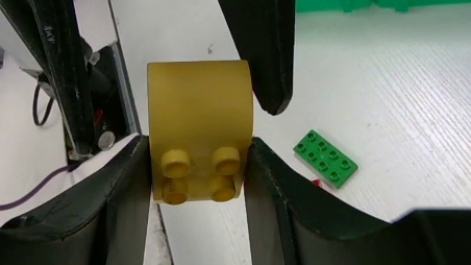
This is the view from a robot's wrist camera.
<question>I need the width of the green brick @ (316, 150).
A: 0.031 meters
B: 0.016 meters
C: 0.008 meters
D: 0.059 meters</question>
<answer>A</answer>
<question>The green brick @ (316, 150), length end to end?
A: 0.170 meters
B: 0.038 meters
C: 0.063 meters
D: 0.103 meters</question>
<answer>C</answer>
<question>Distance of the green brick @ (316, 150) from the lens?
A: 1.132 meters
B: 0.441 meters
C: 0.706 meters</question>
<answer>B</answer>
